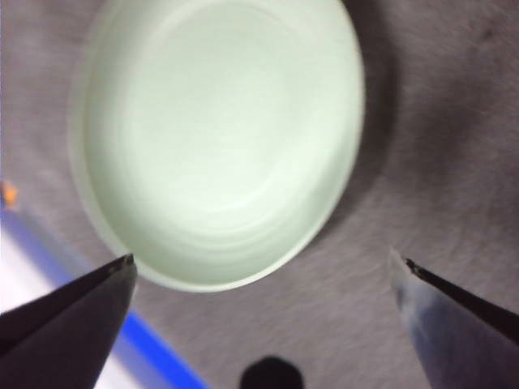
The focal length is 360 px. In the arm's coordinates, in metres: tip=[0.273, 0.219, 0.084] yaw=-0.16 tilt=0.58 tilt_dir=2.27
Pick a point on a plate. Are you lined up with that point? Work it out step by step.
Plate: pixel (216, 115)
Spot straight below the gripper: (325, 240)
Gap right in the image ≈ -0.067 m
Gap up in the image ≈ 0.072 m
Image right, in the arm's axes = (cos(yaw), sin(yaw)) = (cos(-0.16), sin(-0.16)) = (0.987, -0.159)
Image up, in the arm's axes = (-sin(yaw), cos(yaw)) = (0.159, 0.987)
Move = gap right · image right + gap up · image up = -0.067 · (0.987, -0.159) + 0.072 · (0.159, 0.987) = (-0.055, 0.082) m
New position = tip + move = (0.273, 0.219) + (-0.055, 0.082) = (0.218, 0.301) m
Distance to move = √((-0.055)² + 0.082²) = 0.099 m
Lined up (within 0.02 m)? 0.099 ≥ 0.02, so no
